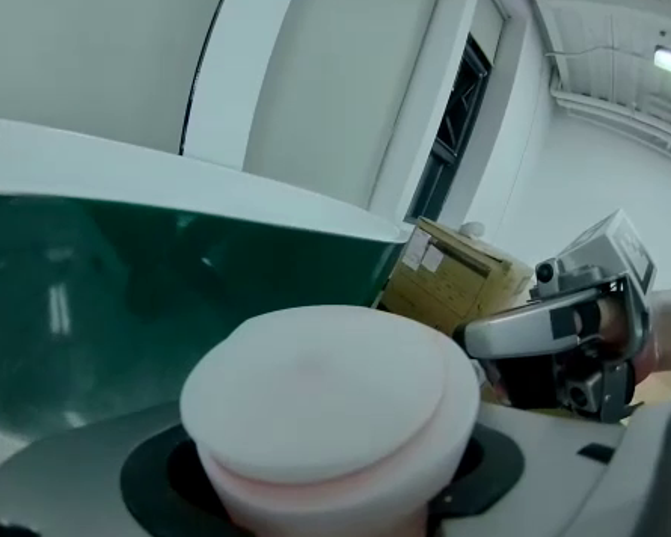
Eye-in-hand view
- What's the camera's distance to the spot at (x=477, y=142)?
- ~60.3in
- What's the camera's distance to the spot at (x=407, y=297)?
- ~41.0in
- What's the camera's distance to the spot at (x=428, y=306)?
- ~37.0in
